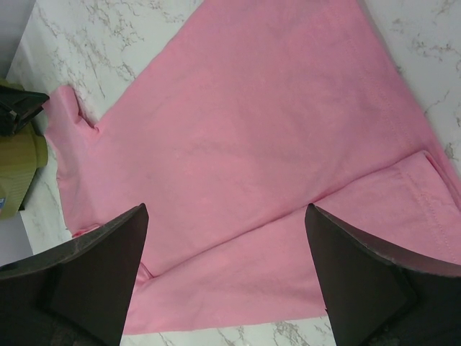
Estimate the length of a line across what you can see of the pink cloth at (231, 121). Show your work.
Real size ≈ 35.1 cm
Endpoints: (191, 16), (305, 316)
Apparent size = √((305 − 191)² + (316 − 16)²) = 321 px
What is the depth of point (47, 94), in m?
0.573
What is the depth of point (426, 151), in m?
0.207
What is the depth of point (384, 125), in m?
0.221
